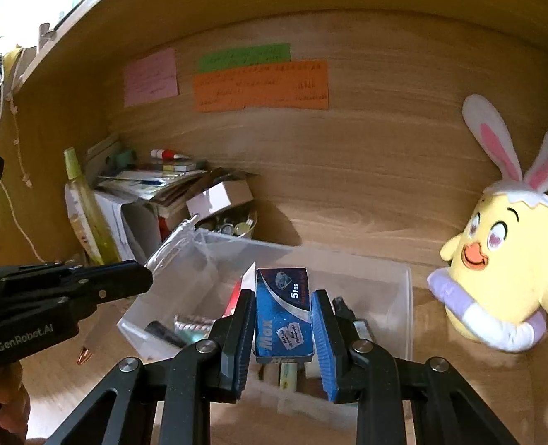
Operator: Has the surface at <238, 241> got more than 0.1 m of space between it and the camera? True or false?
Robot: True
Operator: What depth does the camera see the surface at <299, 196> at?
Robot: The depth is 0.371 m.
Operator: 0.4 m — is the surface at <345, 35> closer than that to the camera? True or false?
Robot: True
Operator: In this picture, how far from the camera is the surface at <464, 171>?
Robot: About 0.256 m from the camera.
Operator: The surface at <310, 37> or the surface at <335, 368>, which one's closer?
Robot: The surface at <335, 368> is nearer the lens.
